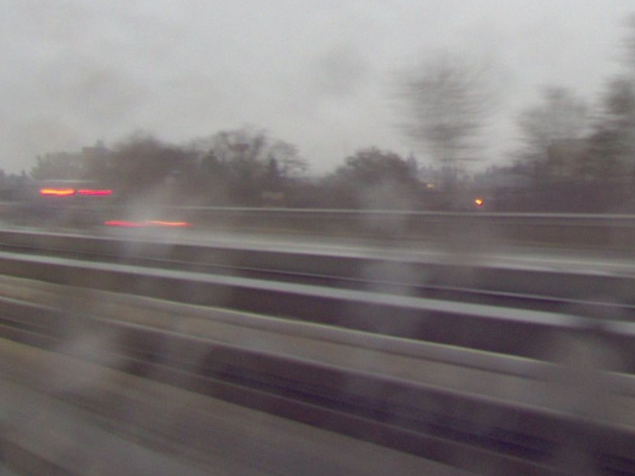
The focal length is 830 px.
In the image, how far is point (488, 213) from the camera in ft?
85.1

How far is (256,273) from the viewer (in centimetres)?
719

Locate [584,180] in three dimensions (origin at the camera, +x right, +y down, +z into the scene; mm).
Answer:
(7667, -1558, 22837)

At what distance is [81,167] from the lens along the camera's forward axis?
10.3ft

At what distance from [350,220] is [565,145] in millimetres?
21489

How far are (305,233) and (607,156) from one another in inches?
648

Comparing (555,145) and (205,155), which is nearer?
(555,145)

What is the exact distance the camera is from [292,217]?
1093 inches

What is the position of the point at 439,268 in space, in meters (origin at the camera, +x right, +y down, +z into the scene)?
(0.77, 0.19, 5.17)

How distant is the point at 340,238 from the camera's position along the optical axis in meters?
25.6

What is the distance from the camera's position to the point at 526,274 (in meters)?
4.70

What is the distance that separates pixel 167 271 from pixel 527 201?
17503 mm

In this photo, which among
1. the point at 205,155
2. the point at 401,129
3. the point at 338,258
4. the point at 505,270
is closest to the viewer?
the point at 505,270

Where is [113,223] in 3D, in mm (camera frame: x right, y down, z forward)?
(-5636, -460, 24551)

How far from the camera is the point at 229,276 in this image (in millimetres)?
7606

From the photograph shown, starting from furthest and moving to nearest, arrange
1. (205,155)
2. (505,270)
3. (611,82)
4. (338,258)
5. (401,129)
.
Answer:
(205,155)
(611,82)
(401,129)
(338,258)
(505,270)

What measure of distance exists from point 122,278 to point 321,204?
22.8 m

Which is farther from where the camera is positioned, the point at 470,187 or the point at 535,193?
the point at 470,187

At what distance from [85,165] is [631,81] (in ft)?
135

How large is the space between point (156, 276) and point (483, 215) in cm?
1755

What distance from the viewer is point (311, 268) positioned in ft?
48.2

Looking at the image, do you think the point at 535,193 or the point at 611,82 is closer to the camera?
the point at 535,193

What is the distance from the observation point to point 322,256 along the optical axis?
17.3 m
